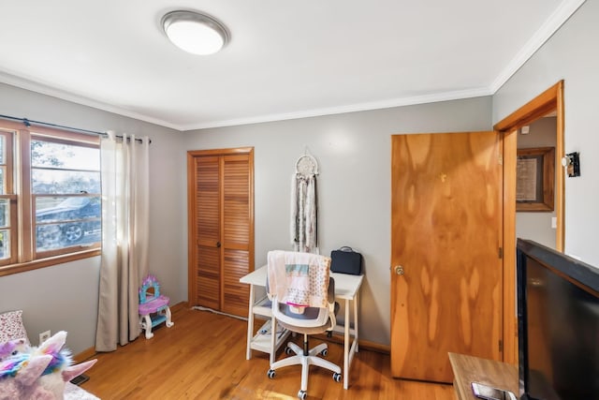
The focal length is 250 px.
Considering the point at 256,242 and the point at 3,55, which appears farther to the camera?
the point at 256,242

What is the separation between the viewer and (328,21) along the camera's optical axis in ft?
4.00

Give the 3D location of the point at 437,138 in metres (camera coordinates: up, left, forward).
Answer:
(0.49, -1.10, 1.98)

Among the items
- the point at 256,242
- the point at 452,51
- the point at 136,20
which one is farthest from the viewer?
the point at 256,242

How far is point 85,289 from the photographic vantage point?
2.31m

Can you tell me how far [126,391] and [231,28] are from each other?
8.66 feet

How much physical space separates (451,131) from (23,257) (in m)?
3.65

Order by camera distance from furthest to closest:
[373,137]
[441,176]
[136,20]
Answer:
[373,137], [441,176], [136,20]

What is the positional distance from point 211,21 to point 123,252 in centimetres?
231

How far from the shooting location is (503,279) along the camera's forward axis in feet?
6.32

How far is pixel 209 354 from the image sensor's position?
93.7 inches

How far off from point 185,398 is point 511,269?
8.75ft

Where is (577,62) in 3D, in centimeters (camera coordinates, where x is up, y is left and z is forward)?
(59, -118, 106)

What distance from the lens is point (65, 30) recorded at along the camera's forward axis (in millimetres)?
1292

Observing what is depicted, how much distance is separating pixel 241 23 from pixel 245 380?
8.20 feet

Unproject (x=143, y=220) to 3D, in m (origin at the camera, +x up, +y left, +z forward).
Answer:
(-0.22, 1.70, 2.71)

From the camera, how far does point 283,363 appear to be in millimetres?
2074

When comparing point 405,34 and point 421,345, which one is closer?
point 405,34

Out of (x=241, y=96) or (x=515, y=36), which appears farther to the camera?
(x=241, y=96)

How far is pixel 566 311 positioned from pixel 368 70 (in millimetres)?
1642

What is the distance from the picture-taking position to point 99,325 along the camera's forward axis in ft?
7.79

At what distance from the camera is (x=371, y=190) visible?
2.42 metres

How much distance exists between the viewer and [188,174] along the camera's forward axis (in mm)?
3283
